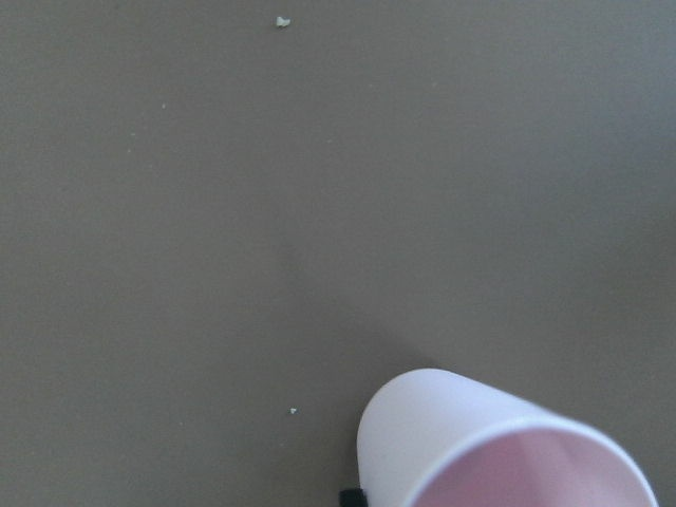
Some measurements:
[request] If you measured straight from the spot at 289,74 to the spot at 542,163 with a ruler, what would you get?
[reply] Approx. 4.6in
[request] What distance separates the spot at 289,74 from the camera?
[reply] Approx. 8.4in
[request] How far is the spot at 542,163 from where the picture was taken?
[reply] Approx. 8.3in
